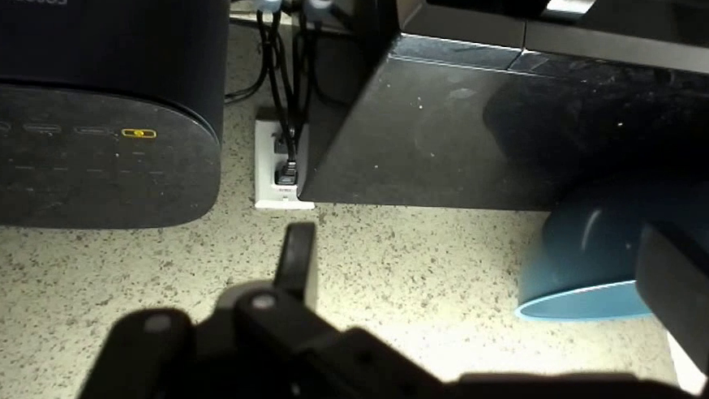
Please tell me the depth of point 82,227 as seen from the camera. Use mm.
597 mm

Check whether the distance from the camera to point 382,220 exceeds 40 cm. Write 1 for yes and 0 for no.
1

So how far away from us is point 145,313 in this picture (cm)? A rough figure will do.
11 cm

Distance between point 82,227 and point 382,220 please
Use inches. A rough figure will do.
13 in

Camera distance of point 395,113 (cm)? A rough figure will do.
46 cm

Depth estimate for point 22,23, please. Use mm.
395 mm

